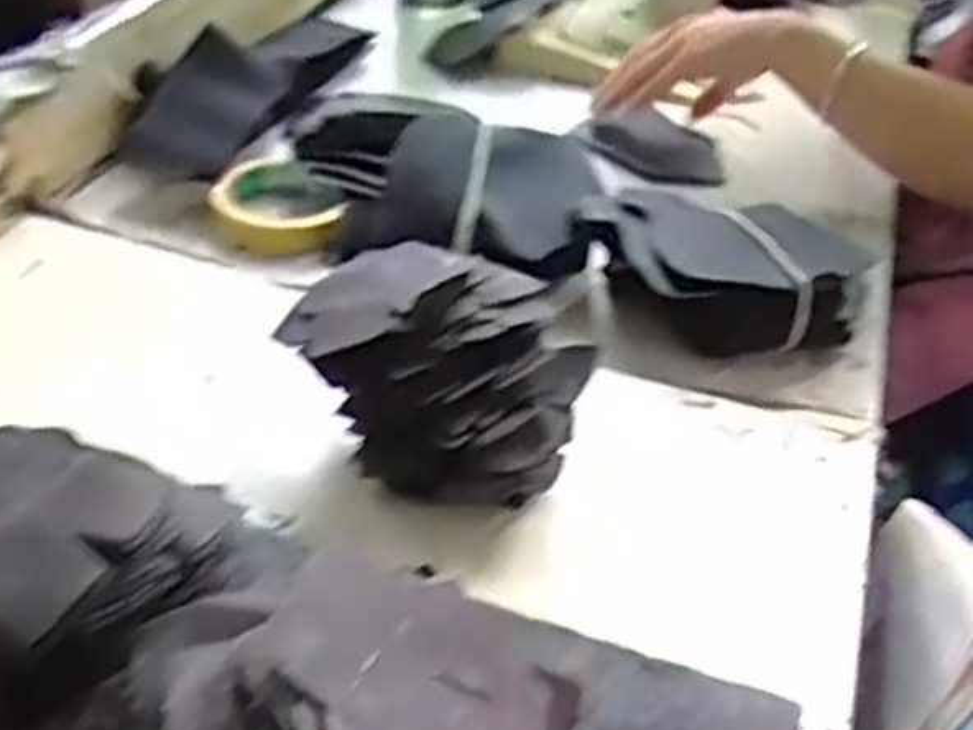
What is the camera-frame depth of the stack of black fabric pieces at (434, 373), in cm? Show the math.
Edge pixels: (281, 343), (593, 345)
Physical size across the view ≈ 15.1 cm
Size in the image = √((593 − 281)² + (345 − 343)²) = 312 px
Focal length ≈ 1070 px
Depth = focal length × physical size / size in the image = 1070 × 15.1 / 312 = 51.8 cm
